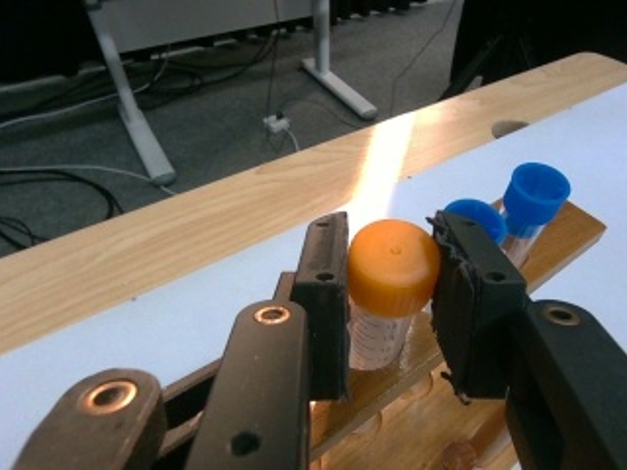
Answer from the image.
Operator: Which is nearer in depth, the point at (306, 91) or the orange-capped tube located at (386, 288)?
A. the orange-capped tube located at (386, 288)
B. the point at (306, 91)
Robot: A
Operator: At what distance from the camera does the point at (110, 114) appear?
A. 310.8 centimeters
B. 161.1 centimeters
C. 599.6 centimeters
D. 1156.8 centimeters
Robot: B
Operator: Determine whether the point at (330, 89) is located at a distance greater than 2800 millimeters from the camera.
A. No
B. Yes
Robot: A
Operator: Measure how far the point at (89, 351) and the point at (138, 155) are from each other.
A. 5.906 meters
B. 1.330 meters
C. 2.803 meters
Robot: B
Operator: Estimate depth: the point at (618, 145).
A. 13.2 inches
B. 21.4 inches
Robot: A
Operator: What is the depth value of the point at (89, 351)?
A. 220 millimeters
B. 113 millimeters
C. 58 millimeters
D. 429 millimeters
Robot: A
